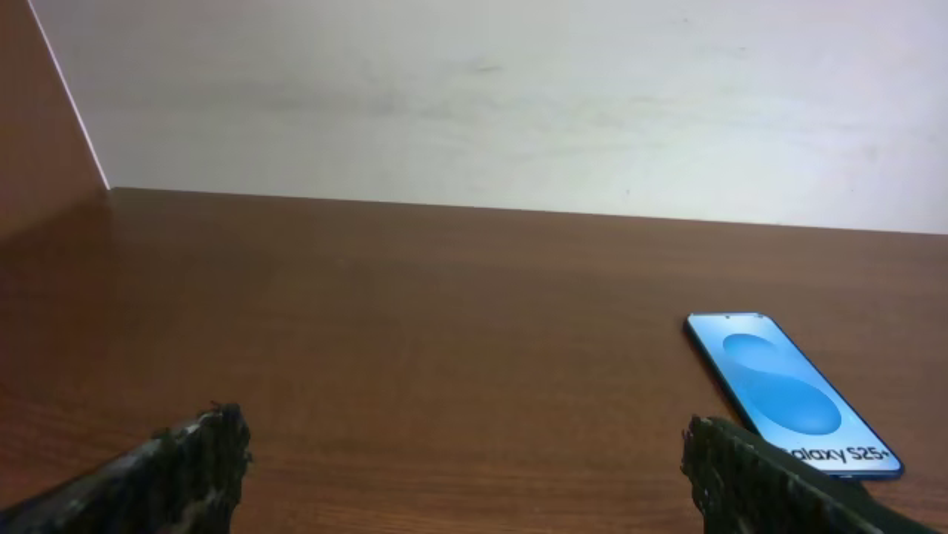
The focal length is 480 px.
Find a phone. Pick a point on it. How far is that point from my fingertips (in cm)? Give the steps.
Where the fingertips would meet: pixel (470, 438), depth ~ 9.5 cm
Phone: pixel (788, 402), depth ~ 32.9 cm
Forward = object depth - fingertip depth = 32.9 - 9.5 = 23.4 cm
Right of the fingertips ~ 21.7 cm
Down from the fingertips ~ 5.9 cm
Distance = sqrt(forward**2 + right**2 + down**2) = sqrt(23.4**2 + 21.7**2 + 5.9**2) = 32.5 cm
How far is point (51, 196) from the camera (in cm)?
59.1
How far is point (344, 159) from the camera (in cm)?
61.6
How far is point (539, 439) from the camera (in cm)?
30.8
